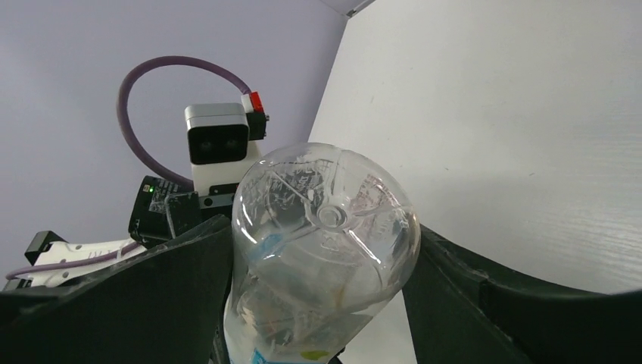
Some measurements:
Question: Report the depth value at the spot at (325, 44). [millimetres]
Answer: It's roughly 905 millimetres from the lens.

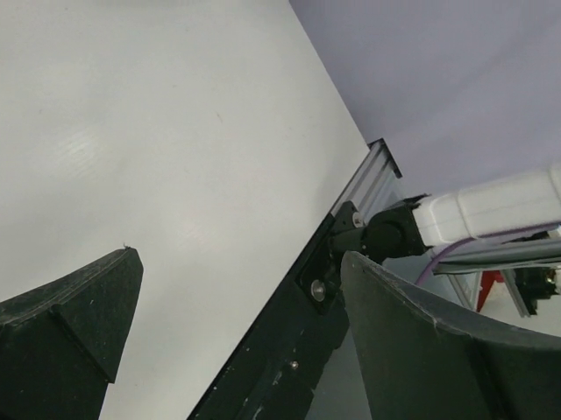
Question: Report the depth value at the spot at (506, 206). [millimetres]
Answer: It's roughly 437 millimetres from the lens.

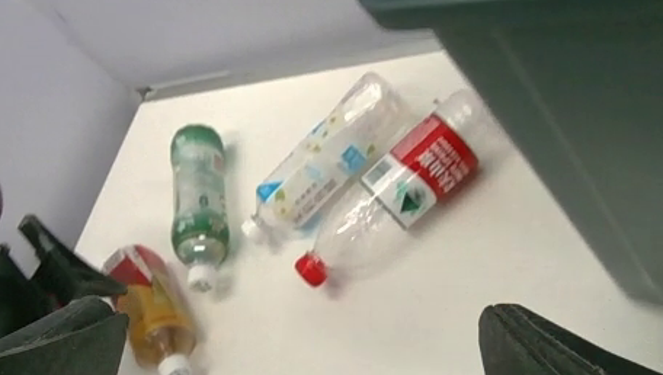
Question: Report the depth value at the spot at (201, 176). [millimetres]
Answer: It's roughly 729 millimetres from the lens.

